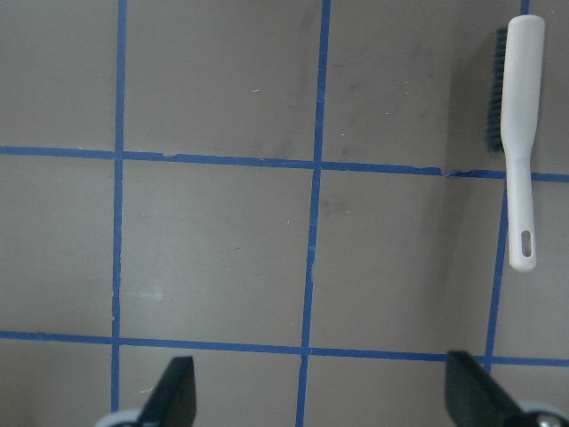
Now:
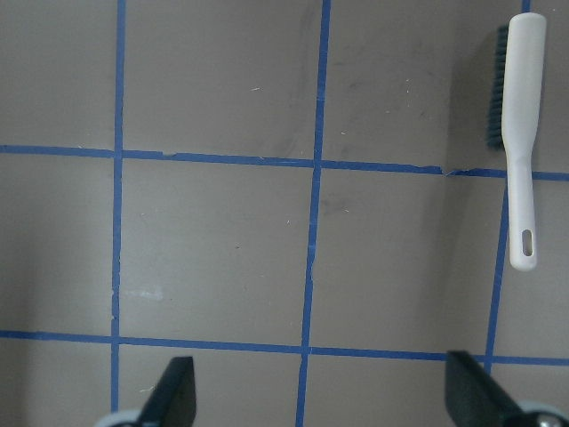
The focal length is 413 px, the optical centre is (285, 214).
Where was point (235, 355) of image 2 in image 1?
[235, 356]
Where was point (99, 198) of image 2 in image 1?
[99, 199]
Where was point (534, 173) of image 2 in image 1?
[533, 173]
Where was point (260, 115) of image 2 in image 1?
[260, 116]
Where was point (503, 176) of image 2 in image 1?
[502, 177]
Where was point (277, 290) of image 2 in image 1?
[277, 291]
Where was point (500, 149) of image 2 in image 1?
[500, 151]
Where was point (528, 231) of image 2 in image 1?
[527, 232]
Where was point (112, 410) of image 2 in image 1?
[112, 410]
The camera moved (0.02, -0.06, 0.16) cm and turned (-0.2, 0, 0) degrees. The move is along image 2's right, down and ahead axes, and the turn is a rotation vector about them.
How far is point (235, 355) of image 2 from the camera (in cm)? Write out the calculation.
Same point in image 1: (235, 356)
Lens distortion: small
Corrected for the turn = (235, 356) rotated by (0.2, 0, 0) degrees = (235, 354)
Shift in y = 354 − 355 = -1 px, too small to triangulate
Estimated depth ≈ 53.5 cm
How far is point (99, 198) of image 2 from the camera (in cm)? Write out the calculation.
Same point in image 1: (99, 199)
Lens distortion: small
Corrected for the turn = (99, 199) rotated by (0.2, 0, 0) degrees = (99, 198)
Shift in x = 99 − 99 = 0 px, too small to triangulate
Estimated depth ≈ 51.2 cm
